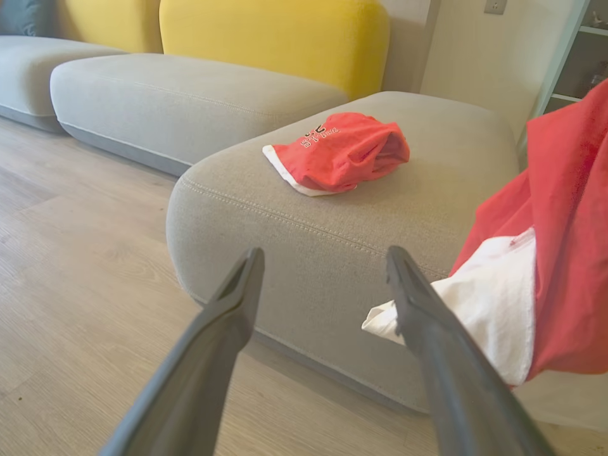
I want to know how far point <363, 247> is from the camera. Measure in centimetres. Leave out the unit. 38.5
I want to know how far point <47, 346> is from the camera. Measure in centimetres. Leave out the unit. 63.0
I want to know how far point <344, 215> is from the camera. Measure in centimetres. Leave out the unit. 40.9
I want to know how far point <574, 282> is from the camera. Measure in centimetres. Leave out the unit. 17.0
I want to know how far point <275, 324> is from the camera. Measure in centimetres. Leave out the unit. 50.8
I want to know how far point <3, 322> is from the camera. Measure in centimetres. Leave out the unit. 66.9
